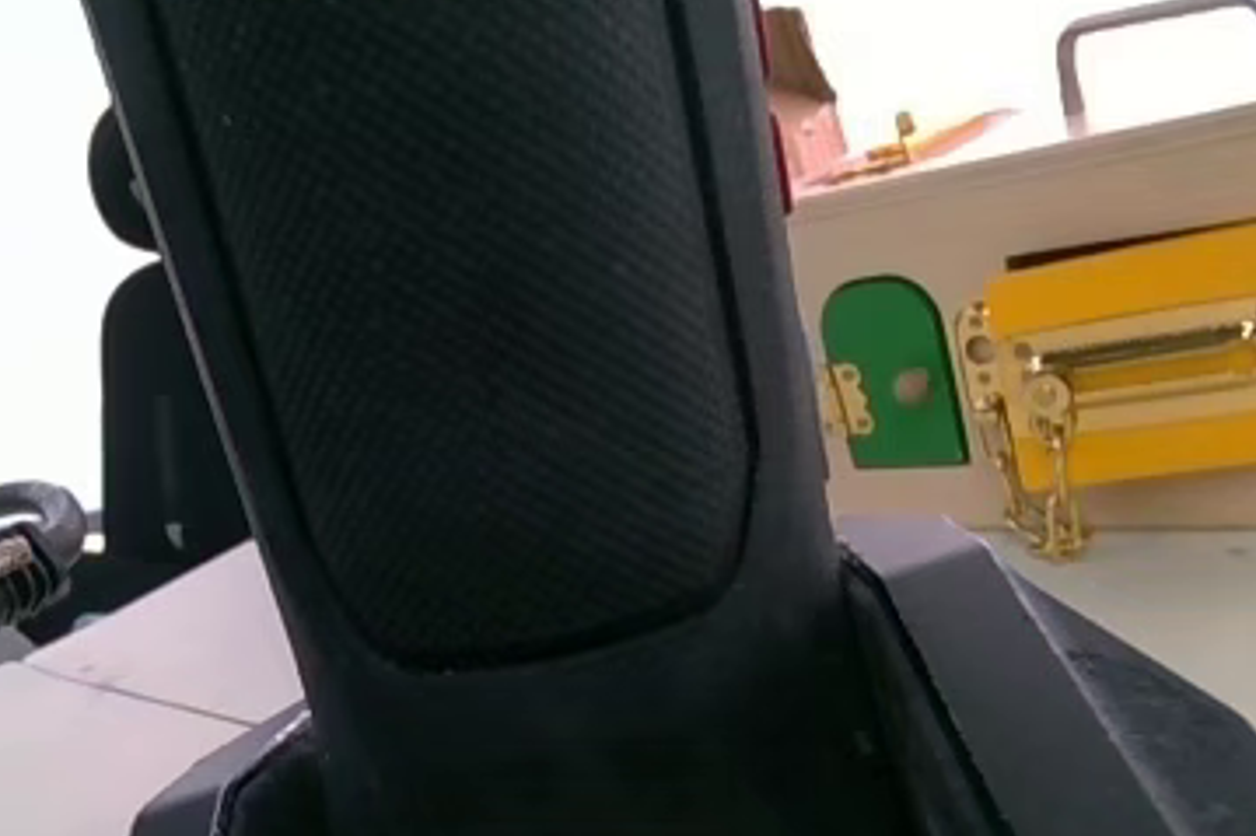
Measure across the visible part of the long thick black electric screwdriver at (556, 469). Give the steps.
True size ~ 2.9 cm
Endpoints: (257, 528), (813, 420)
Size in the image = sqrt((813 - 257)**2 + (528 - 420)**2) = 566 px
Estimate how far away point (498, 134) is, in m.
0.061
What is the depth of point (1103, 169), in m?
0.397
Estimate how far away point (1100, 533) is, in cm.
43.8
